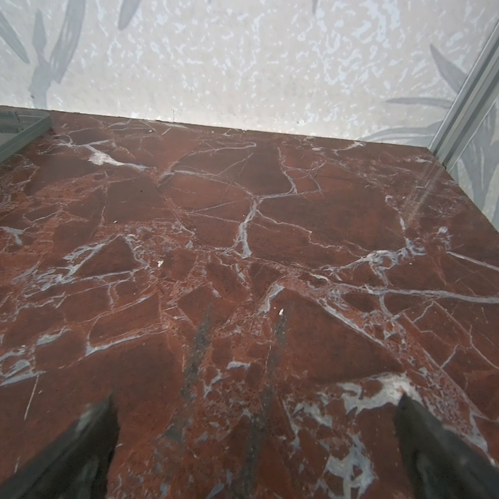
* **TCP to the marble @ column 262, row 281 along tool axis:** 12.9 cm
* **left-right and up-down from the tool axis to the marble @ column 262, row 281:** 0.9 cm to the right, then 3.4 cm down
